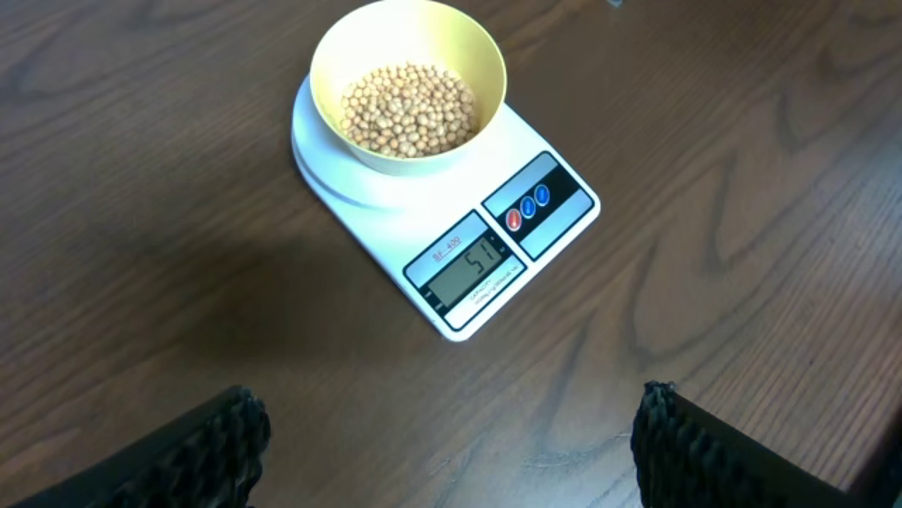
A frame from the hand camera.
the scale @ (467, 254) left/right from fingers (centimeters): right 0.8
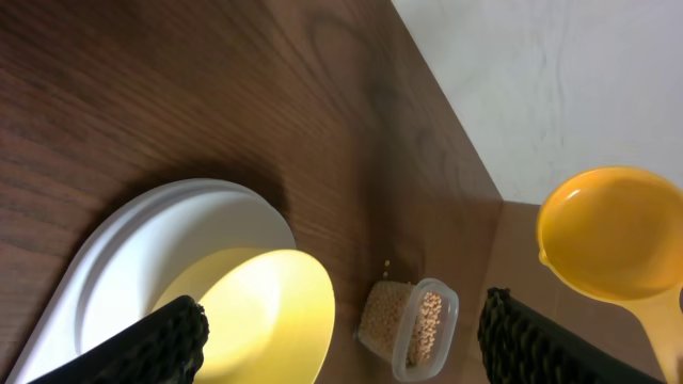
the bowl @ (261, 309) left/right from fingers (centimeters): left 5.8
